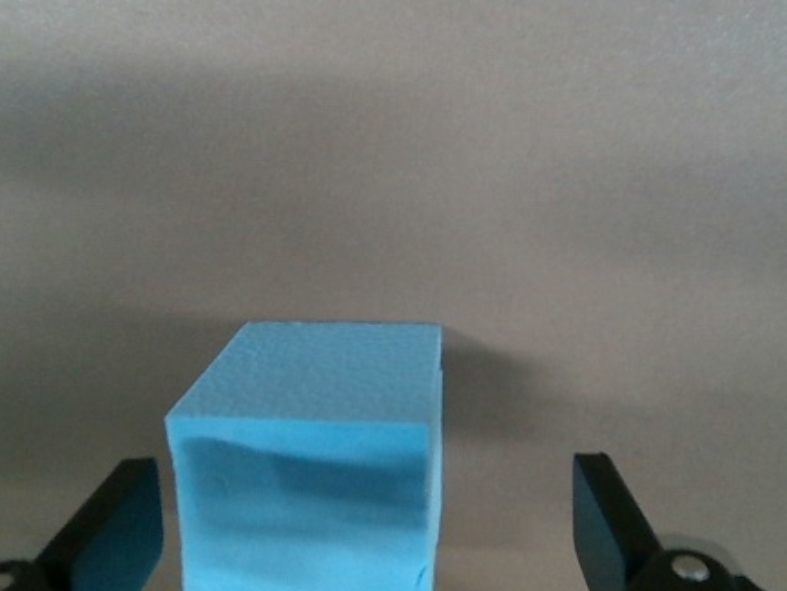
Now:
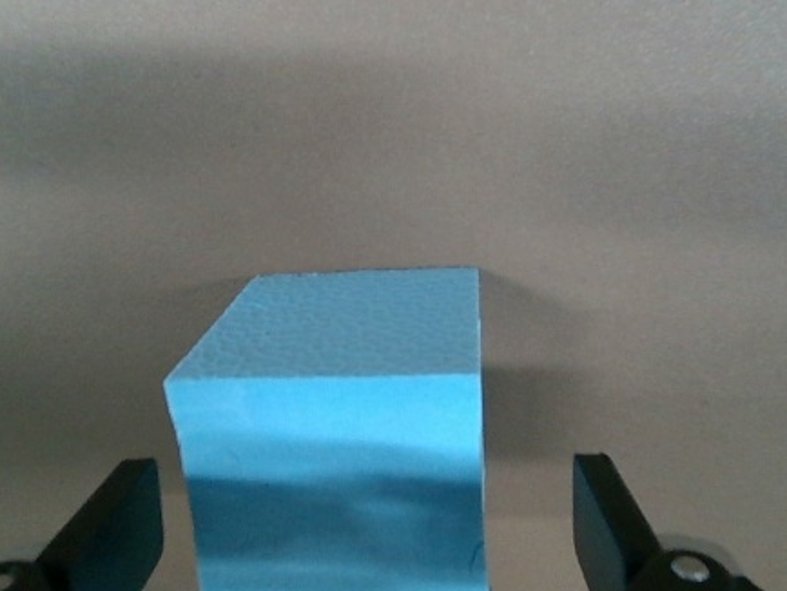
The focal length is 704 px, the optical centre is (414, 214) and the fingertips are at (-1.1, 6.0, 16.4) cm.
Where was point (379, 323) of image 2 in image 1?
[350, 373]
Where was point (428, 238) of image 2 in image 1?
[409, 283]
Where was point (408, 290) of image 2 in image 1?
[378, 344]
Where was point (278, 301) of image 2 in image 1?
[265, 348]
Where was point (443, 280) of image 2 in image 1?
[409, 335]
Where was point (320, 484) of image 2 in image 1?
[292, 511]
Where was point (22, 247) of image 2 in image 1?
[23, 263]
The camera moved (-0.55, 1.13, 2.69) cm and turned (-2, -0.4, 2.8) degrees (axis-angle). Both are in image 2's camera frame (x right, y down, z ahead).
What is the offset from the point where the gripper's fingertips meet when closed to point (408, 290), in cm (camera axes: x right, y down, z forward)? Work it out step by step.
Same point in image 1: (378, 344)
Lens distortion: small
With the camera's turn undone = (378, 344) rotated by (2, 0.4, -2.8) degrees = (389, 320)
Disparity in y = 320 - 290 = 30 px
Pixels from centre = 320 - 214 = 106 px
Depth = (focal length × move down - pixels from centre × move ahead) / disparity = (704 × 1.13 - 106 × 2.69) / 30 = (795.52 - 285.14) / 30 = 510.38 / 30 = 17.0 cm
Right of the camera = (x - centre x) × depth / focal length = (408 - 414) × 17.0 / 704 = -0.1 cm
Down from the camera = (y - centre y) × depth / focal length = (290 - 214) × 17.0 / 704 = 1.8 cm
Offset = (right, down, depth) - fingertips = (-0.1, 1.8, 17.0) - (-1.1, 6.0, 16.4) = (1.0, -4.2, 0.6) cm
Between the fingers? no
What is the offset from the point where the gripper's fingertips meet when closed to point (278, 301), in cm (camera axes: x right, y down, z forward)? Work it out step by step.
Same point in image 1: (265, 348)
Lens distortion: small
With the camera's turn undone = (265, 348) rotated by (2, 0.4, -2.8) degrees = (277, 329)
Disparity in y = 329 - 301 = 28 px
Pixels from centre = 329 - 214 = 115 px
Depth = (focal length × move down - pixels from centre × move ahead) / disparity = (704 × 1.13 - 115 × 2.69) / 28 = (795.52 - 309.35) / 28 = 486.17 / 28 = 17.4 cm
Right of the camera = (x - centre x) × depth / focal length = (278 - 414) × 17.4 / 704 = -3.4 cm
Down from the camera = (y - centre y) × depth / focal length = (301 - 214) × 17.4 / 704 = 2.2 cm
Offset = (right, down, depth) - fingertips = (-3.4, 2.2, 17.4) - (-1.1, 6.0, 16.4) = (-2.3, -3.8, 1.0) cm
Between the fingers? no
